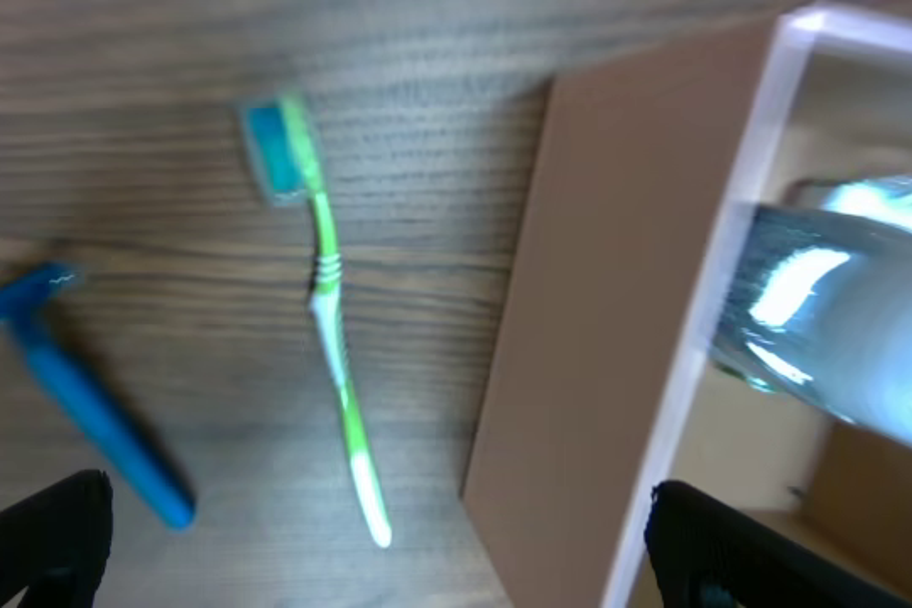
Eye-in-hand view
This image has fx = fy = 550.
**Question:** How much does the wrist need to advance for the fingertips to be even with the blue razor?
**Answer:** 9.7 centimeters.

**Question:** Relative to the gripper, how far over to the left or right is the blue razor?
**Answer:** 12.7 centimeters to the left.

